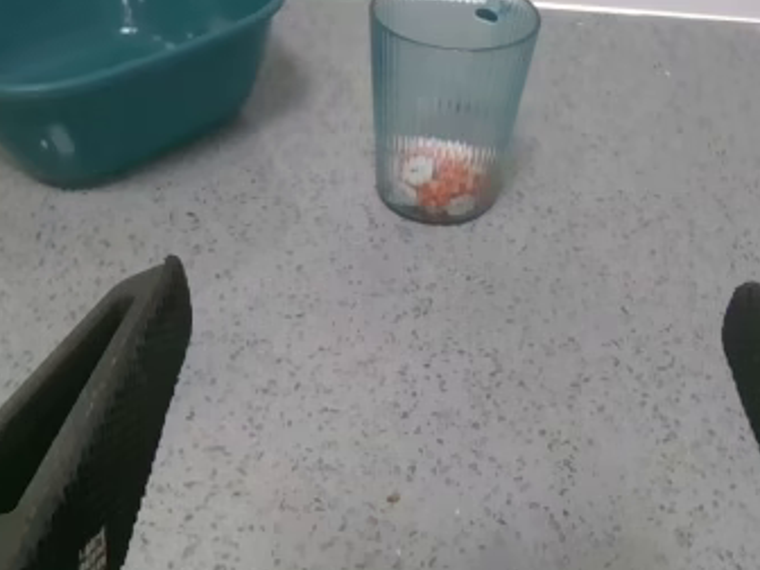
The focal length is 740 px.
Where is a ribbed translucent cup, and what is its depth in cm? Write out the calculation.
Location: (453, 26)
Opposite edges: (374, 100), (519, 100)
Apparent size = 519 − 374 = 145 px
Physical size ≈ 7.5 cm
Depth = focal length × physical size ÷ apparent size = 740 × 7.5 ÷ 145 = 38.3 cm
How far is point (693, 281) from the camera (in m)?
0.394
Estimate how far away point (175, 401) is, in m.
0.326
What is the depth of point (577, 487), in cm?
30.5
